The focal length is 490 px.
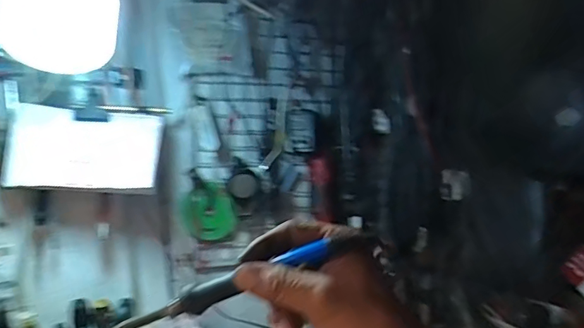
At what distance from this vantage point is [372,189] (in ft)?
2.708

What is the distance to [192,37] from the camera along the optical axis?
32.30 inches

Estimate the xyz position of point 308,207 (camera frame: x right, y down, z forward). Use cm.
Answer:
(3.2, 8.3, 94.7)

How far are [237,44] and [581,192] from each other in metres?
0.865

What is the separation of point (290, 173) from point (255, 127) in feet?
0.382

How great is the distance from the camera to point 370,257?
0.343 meters

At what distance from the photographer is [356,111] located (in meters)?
0.892

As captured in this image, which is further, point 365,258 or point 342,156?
point 342,156

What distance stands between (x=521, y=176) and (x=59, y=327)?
2.807ft

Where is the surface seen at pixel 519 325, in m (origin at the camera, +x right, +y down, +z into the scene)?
(0.383, 0.272, 0.829)

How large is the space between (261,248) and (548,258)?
2.880 ft

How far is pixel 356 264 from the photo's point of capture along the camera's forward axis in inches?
13.25

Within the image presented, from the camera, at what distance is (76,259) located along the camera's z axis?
2.600 ft

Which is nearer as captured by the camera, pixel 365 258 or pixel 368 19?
pixel 365 258

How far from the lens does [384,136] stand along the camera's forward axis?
0.843 m

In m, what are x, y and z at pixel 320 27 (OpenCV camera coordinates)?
(0.054, -0.255, 0.917)

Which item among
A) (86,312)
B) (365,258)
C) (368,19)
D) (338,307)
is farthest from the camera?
(368,19)

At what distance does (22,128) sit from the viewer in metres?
0.718

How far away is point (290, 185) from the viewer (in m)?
0.943

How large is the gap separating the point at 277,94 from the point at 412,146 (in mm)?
259

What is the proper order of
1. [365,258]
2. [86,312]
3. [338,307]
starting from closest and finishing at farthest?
[338,307] < [365,258] < [86,312]

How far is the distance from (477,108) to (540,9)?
0.827 ft
